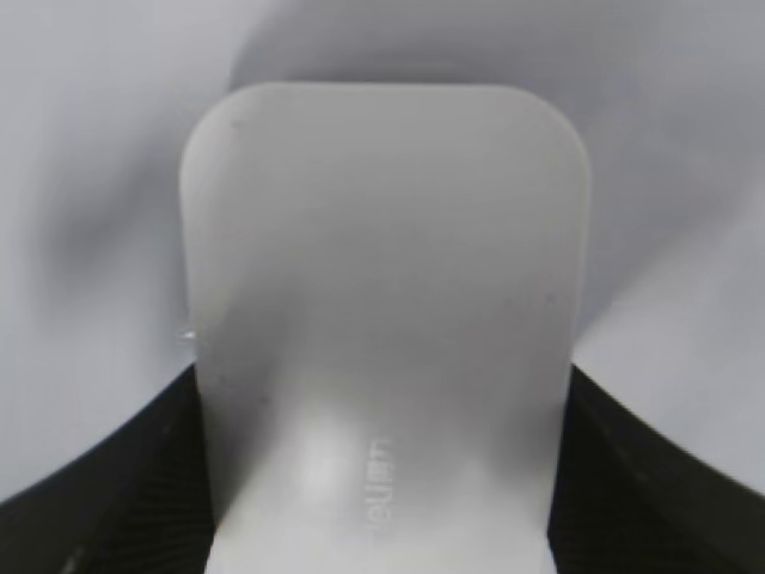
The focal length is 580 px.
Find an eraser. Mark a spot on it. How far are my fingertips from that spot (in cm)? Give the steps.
Where the fingertips would meet: at (379, 388), depth ≈ 12.1 cm
Eraser: at (383, 298), depth ≈ 8.9 cm
Ahead = object depth − fingertip depth = 8.9 − 12.1 = -3.2 cm
Right of the fingertips ≈ 0.1 cm
Down from the fingertips ≈ -2.0 cm
Total distance = √(ahead² + right² + down²) = √((-3.2)² + 0.1² + (-2.0)²) = 3.8 cm
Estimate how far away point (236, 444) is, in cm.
9.6
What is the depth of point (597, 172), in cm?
13.4
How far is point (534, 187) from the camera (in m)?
0.09
